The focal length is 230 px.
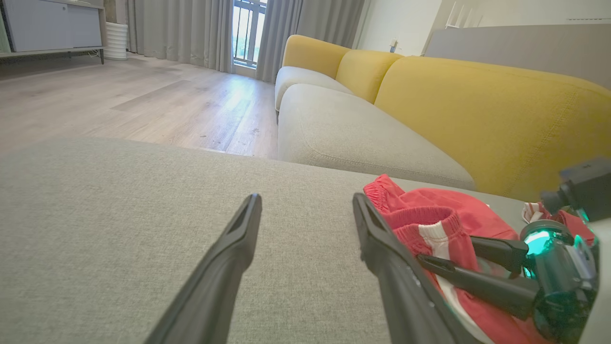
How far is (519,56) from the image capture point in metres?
0.96

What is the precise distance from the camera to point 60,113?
1116 millimetres

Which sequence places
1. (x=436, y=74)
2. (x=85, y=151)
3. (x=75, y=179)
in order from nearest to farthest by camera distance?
(x=75, y=179) < (x=85, y=151) < (x=436, y=74)

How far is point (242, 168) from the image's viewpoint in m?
0.34

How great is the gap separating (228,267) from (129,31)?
4.04 metres

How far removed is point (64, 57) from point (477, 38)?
3287 mm

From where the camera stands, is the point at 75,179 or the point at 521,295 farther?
the point at 75,179

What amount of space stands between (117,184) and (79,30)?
254.6cm

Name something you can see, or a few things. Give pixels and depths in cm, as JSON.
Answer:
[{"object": "yellow-backed sofa", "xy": [477, 110], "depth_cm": 78.2}]

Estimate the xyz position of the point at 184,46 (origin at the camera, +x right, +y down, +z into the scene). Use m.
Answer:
(-1.600, -1.816, 3.053)

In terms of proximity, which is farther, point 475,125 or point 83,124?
point 83,124

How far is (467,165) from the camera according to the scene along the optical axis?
77.5 centimetres

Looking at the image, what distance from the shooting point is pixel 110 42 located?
89.77 inches

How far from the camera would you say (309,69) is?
100.11 inches

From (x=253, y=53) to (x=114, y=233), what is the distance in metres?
3.73

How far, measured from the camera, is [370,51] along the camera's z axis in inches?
74.81

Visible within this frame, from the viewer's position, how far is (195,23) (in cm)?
295.5

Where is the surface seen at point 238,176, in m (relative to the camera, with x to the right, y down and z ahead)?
(-0.089, -0.008, 0.316)
